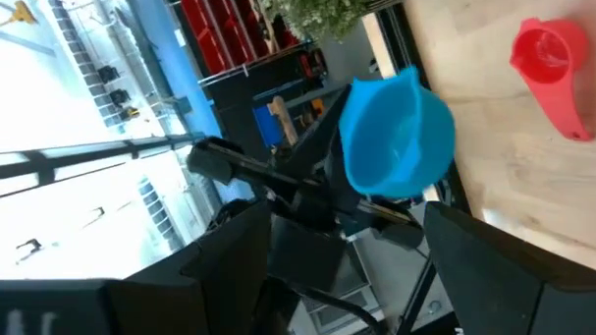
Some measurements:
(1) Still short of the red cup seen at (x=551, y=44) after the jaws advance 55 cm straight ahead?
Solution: no
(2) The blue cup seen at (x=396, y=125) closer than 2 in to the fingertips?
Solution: no
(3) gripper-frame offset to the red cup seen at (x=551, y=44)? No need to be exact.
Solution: You'd move 21 cm to the right, 5 cm up and 22 cm forward.
